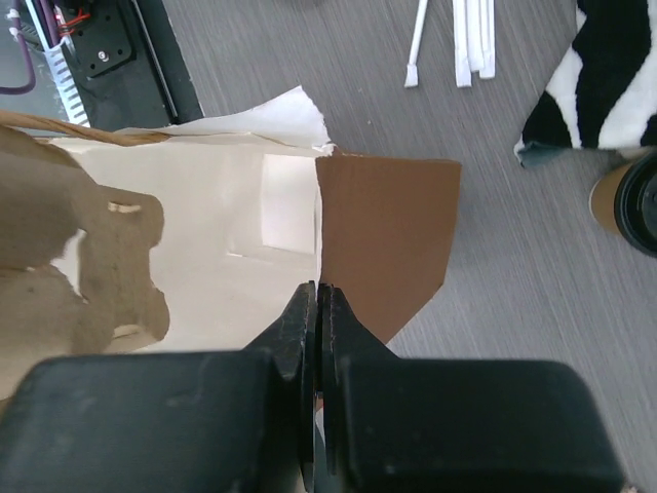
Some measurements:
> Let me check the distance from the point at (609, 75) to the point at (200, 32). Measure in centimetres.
40.4 cm
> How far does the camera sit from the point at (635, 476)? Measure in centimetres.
41.0 cm
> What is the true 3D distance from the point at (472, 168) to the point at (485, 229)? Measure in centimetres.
6.3 cm
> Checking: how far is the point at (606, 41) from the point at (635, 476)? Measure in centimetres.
42.1 cm
